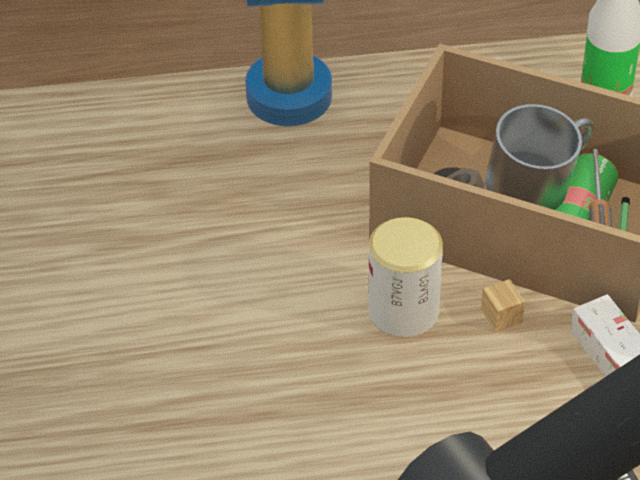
What's the distance from my viewpoint to the can near (404, 276)?
6 ft.
How far apart, point to point, are the can near (404, 276) and the spot at pixel (176, 462)?
1 ft.
How far off is the spot at pixel (480, 419) from the mug near (536, 146)?
1 ft.
